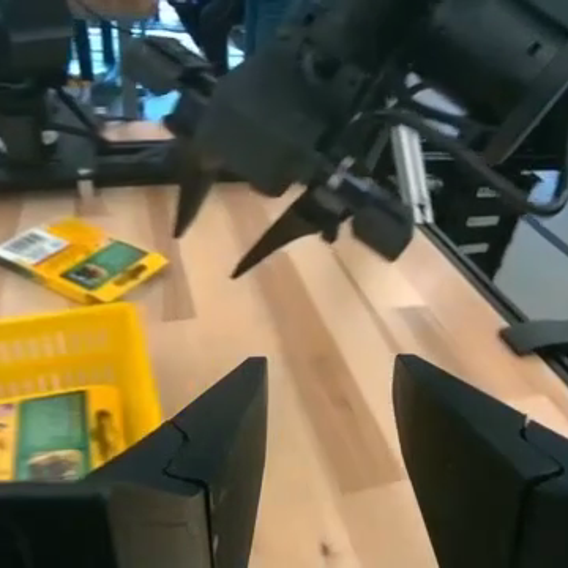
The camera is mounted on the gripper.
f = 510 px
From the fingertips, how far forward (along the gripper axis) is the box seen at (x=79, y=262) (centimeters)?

Still 27.4 centimeters.

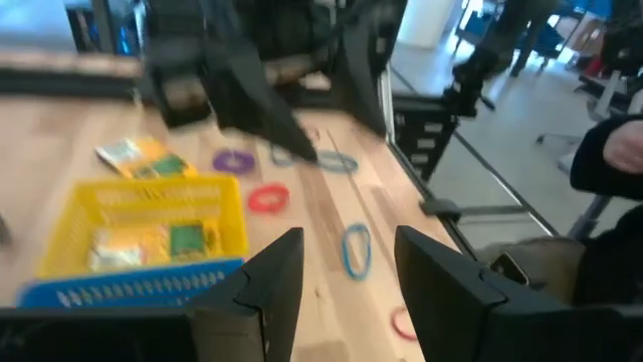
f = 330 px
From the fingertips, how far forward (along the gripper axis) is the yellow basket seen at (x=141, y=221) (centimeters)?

Still 21.3 centimeters.

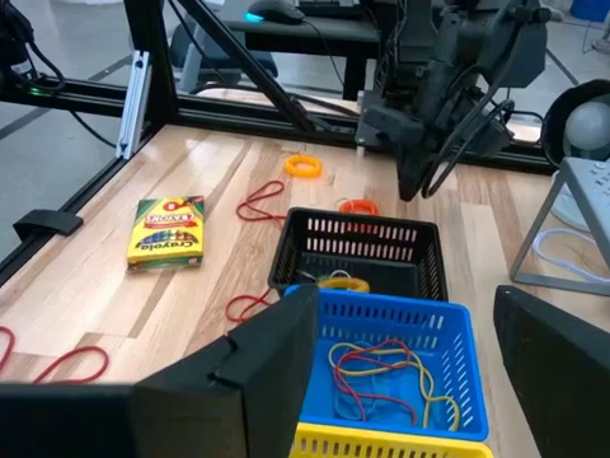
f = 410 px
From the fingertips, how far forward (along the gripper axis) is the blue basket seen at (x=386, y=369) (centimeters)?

Still 18.9 centimeters.

